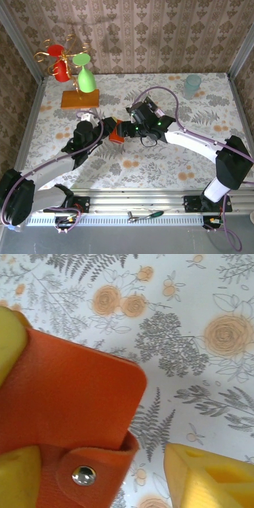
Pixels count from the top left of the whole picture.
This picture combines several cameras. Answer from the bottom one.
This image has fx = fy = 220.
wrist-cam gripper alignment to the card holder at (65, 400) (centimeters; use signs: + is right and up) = -1.4, +2.8
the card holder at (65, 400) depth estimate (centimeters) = 8.1
